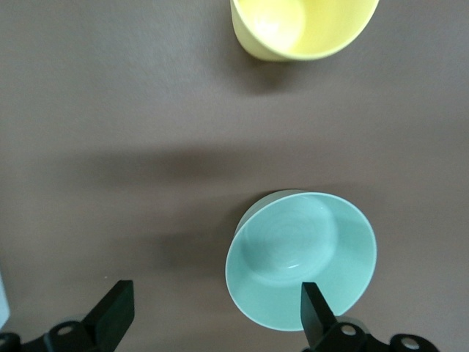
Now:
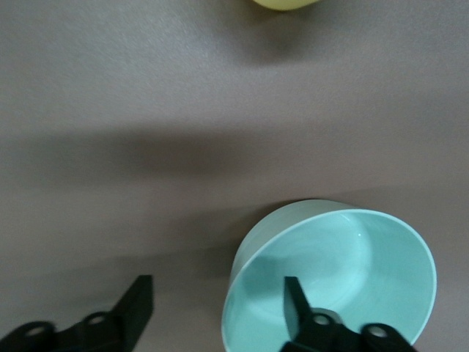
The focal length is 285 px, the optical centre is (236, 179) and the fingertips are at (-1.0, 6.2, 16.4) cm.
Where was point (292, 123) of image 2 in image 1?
[277, 135]
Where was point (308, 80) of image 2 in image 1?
[289, 105]
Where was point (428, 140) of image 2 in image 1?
[378, 149]
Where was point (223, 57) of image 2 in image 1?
[230, 90]
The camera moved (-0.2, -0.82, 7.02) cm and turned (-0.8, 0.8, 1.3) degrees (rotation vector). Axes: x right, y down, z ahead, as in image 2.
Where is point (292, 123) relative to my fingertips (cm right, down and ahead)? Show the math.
In image 1: (277, 135)
Lens distortion: small
Without the rotation = (277, 135) rotated by (0.8, -0.8, -1.3) degrees = (272, 130)
Parallax in x = 272 − 292 = -20 px
Pixels from centre = 272 − 236 = 36 px
Depth = (focal length × move right − pixels from centre × move ahead) / parallax = (285 × (-0.2) − 36 × 7.02) / (-20) = (-57 − 252.72) / (-20) = -309.72 / (-20) = 15.5 cm
Right of the camera = (x − centre x) × depth / focal length = (292 − 236) × 15.5 / 285 = 3.0 cm
Down from the camera = (y − centre y) × depth / focal length = (123 − 179) × 15.5 / 285 = -3.0 cm
From the fingertips = (right, down, depth) − fingertips = (3.0, -3.0, 15.5) − (-1.0, 6.2, 16.4) = (4.0, -9.2, -0.9) cm
Between the fingers? no
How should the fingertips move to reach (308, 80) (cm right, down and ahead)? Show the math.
In image 1: (289, 105)
Lens distortion: small
Without the rotation = (289, 105) rotated by (0.8, -0.8, -1.3) degrees = (283, 100)
Parallax in x = 283 − 308 = -25 px
Pixels from centre = 283 − 236 = 47 px
Depth = (focal length × move right − pixels from centre × move ahead) / parallax = (285 × (-0.2) − 47 × 7.02) / (-25) = (-57 − 329.94) / (-25) = -386.94 / (-25) = 15.5 cm
Right of the camera = (x − centre x) × depth / focal length = (308 − 236) × 15.5 / 285 = 3.9 cm
Down from the camera = (y − centre y) × depth / focal length = (80 − 179) × 15.5 / 285 = -5.4 cm
From the fingertips = (right, down, depth) − fingertips = (3.9, -5.4, 15.5) − (-1.0, 6.2, 16.4) = (4.9, -11.6, -0.9) cm
Between the fingers? no
